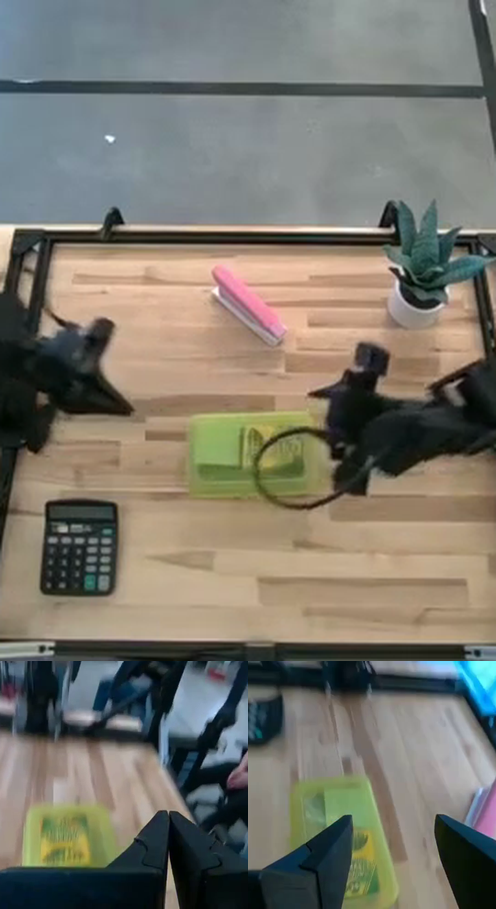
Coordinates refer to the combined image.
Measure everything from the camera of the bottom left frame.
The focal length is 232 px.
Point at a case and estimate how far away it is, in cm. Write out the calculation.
Location: (67, 835)
Edges: (23, 834), (116, 835)
Size in the image = √((116 − 23)² + (835 − 834)²) = 93 px
True size ≈ 16.3 cm
Distance from the camera = focal length × true size / size in the image = 232 × 16.3 / 93 = 40.7 cm
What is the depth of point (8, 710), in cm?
64.6
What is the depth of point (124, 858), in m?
0.064
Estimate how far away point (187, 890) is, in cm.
7.4
